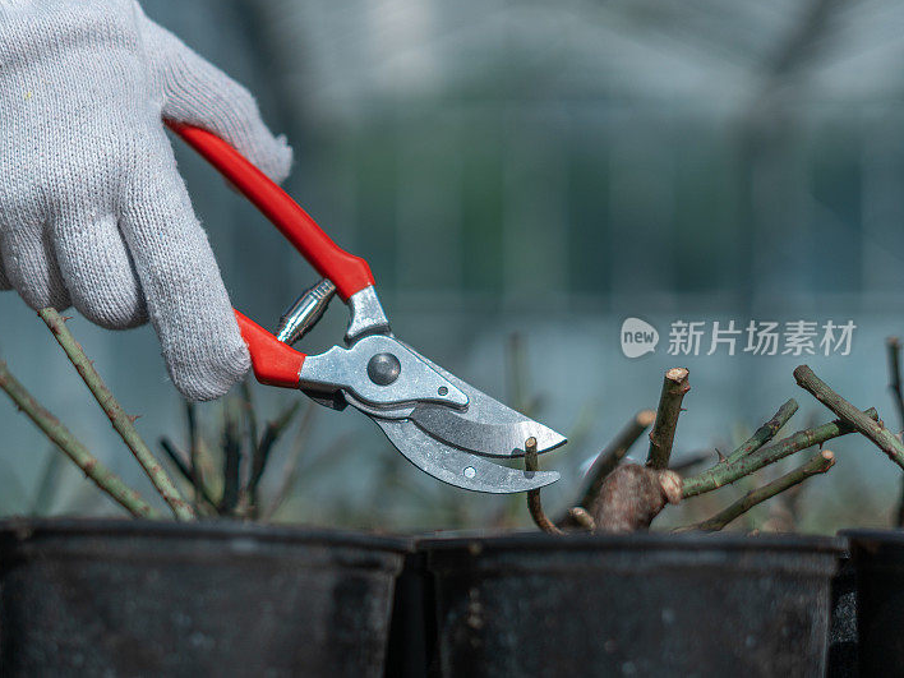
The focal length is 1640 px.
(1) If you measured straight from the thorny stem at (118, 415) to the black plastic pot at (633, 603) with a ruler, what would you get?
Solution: 0.214 metres
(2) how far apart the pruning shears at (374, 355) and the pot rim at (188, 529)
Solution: 0.122 metres
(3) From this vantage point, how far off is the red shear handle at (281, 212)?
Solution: 0.634 metres
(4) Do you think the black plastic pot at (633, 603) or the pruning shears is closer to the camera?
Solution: The black plastic pot
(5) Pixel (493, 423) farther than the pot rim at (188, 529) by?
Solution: 0.082 metres
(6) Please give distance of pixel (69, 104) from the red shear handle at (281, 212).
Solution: 0.098 metres
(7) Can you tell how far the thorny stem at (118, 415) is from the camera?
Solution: 0.624 metres
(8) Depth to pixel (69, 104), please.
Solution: 0.574 metres
